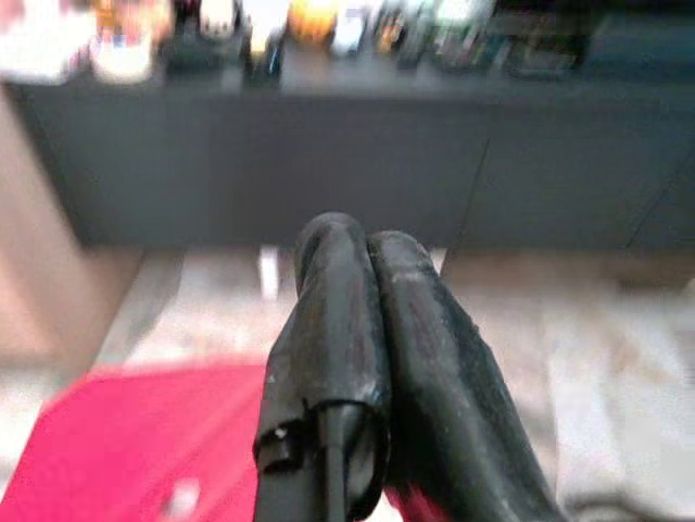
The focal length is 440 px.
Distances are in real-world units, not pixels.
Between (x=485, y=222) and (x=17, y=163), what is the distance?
823mm

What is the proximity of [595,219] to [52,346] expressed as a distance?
3.523ft

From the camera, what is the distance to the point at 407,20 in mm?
900

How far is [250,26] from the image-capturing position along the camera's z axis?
2.756ft

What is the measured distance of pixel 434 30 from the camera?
34.84 inches

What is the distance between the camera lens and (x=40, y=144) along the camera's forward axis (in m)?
0.731

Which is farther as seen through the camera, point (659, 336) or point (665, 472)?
point (659, 336)

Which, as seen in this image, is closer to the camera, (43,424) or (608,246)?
(43,424)

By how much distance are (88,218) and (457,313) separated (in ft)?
3.018

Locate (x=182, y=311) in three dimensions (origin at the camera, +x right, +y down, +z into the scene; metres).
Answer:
(-0.387, 0.130, 1.037)

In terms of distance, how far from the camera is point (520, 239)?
901 mm

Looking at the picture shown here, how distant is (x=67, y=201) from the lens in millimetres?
806

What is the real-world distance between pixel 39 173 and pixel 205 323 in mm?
442

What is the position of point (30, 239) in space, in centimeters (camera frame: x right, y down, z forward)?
(-53.0, -2.7, 73.5)

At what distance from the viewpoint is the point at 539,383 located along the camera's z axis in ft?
3.054

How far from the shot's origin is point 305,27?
2.957 feet

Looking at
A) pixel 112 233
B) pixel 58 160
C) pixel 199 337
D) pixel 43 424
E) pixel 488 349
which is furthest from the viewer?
pixel 199 337

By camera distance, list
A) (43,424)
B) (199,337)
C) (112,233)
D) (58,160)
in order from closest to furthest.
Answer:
(43,424) → (58,160) → (112,233) → (199,337)

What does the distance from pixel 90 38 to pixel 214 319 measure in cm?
59.7

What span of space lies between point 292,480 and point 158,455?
1.108 ft

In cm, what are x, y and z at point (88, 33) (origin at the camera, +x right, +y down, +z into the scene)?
(-42.1, -36.2, 71.4)

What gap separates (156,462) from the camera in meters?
0.339

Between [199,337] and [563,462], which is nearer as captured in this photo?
[563,462]
